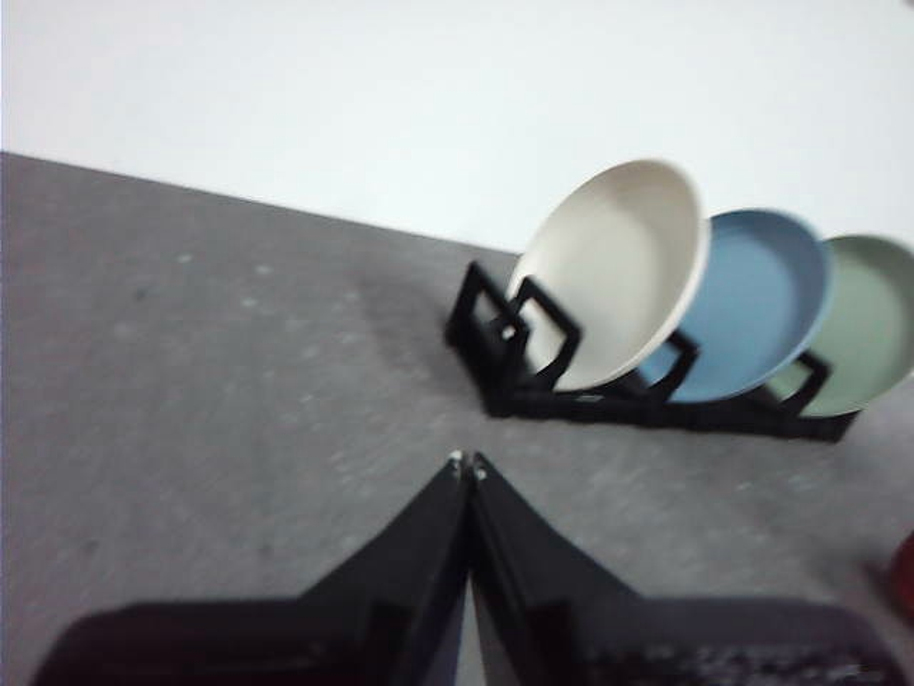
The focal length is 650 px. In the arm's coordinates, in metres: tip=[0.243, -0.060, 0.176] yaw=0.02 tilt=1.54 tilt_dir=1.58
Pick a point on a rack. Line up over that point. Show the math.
Rack: pixel (490, 346)
Going straight down, the gripper lands: below the image
Error right in the image ≈ 0.052 m
Error up in the image ≈ 0.354 m
Image right, in the arm's axes = (cos(yaw), sin(yaw)) = (cos(0.02), sin(0.02)) = (1.000, 0.020)
Image up, in the arm's axes = (-sin(yaw), cos(yaw)) = (-0.020, 1.000)
Move = error right × image right + error up × image up = 0.052 × (1.000, 0.020) + 0.354 × (-0.020, 1.000) = (0.045, 0.355) m
Goal = tip + move = (0.243, -0.060) + (0.045, 0.355) = (0.288, 0.295) m
Distance to move = √(0.045² + 0.355²) = 0.358 m
Lined up already (within 0.02 m)? 0.358 ≥ 0.02, so no
